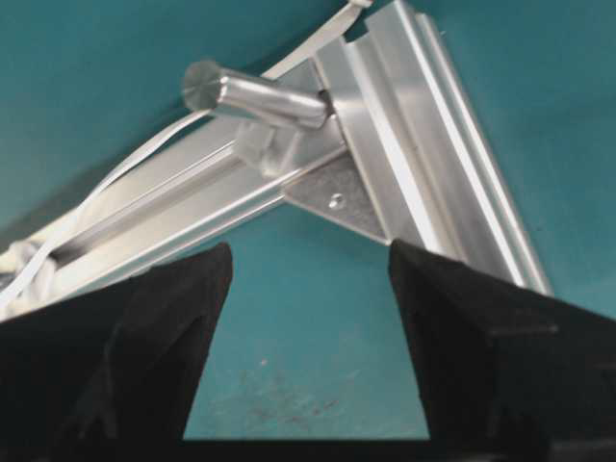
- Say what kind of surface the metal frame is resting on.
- A teal surface
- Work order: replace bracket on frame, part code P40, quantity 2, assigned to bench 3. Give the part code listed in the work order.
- P40
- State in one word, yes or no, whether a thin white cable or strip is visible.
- Yes
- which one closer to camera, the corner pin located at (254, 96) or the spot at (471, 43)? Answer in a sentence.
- The corner pin located at (254, 96) is the nearer one.
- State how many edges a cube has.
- A cube has twelve edges.
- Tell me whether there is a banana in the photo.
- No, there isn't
